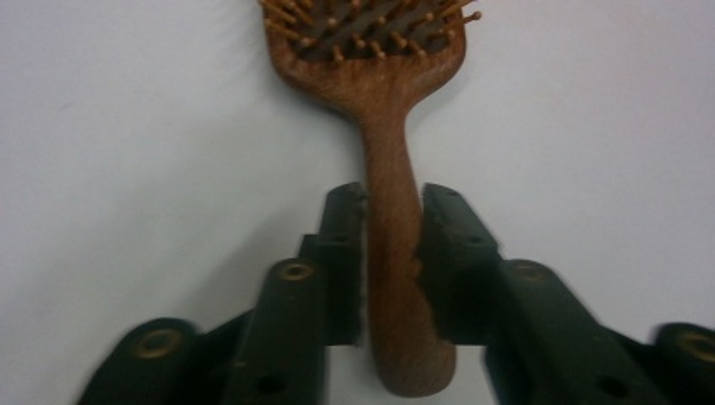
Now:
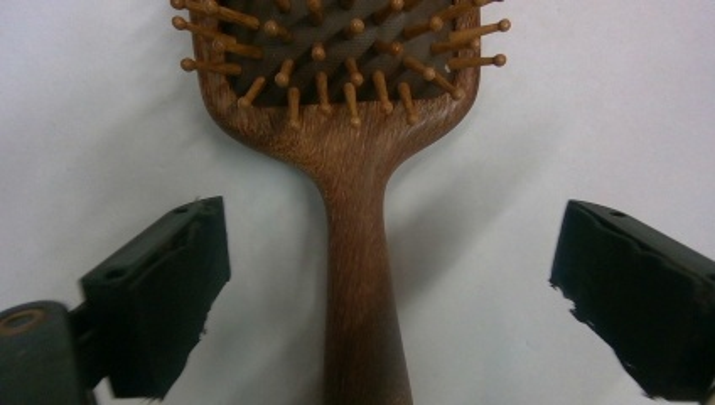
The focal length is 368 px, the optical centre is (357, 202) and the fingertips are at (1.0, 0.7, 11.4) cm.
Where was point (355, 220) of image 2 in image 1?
[384, 138]
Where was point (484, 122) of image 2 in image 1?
[476, 83]
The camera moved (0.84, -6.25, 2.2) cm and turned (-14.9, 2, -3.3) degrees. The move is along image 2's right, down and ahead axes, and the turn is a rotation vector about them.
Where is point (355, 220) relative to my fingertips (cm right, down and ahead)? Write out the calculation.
Same point in image 1: (384, 138)
Lens distortion: small
With the camera's turn undone = (384, 138) rotated by (14.9, -2, 3.3) degrees = (380, 34)
Parallax in y = 34 - 220 = -186 px
Pixels from centre = 34 - 202 = -168 px
Depth = (focal length * move down - pixels from centre * move ahead) / parallax = (368 * (-6.25) - (-168) * 2.2) / (-186) = (-2300 - (-369.6)) / (-186) = -1930.4 / (-186) = 10.4 cm
Right of the camera = (x - centre x) * depth / focal length = (355 - 357) * 10.4 / 368 = -0.1 cm
Down from the camera = (y - centre y) * depth / focal length = (220 - 202) * 10.4 / 368 = 0.5 cm
From the fingertips = (right, down, depth) - fingertips = (-0.1, 0.5, 10.4) - (1.0, 0.7, 11.4) = (-1.1, -0.2, -1.0) cm
Would closing now pinch that exact spot? yes
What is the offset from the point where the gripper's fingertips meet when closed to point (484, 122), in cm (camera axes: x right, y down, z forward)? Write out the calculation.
Same point in image 1: (476, 83)
Lens distortion: small
With the camera's turn undone = (476, 83) rotated by (14.9, -2, 3.3) degrees = (486, -25)
Parallax in y = -25 - 122 = -147 px
Pixels from centre = -25 - 202 = -227 px
Depth = (focal length * move down - pixels from centre * move ahead) / parallax = (368 * (-6.25) - (-227) * 2.2) / (-147) = (-2300 - (-499.4)) / (-147) = -1800.6 / (-147) = 12.2 cm
Right of the camera = (x - centre x) * depth / focal length = (484 - 357) * 12.2 / 368 = 4.2 cm
Down from the camera = (y - centre y) * depth / focal length = (122 - 202) * 12.2 / 368 = -2.7 cm
From the fingertips = (right, down, depth) - fingertips = (4.2, -2.7, 12.2) - (1.0, 0.7, 11.4) = (3.2, -3.4, 0.8) cm
Would closing now pinch that exact spot? no
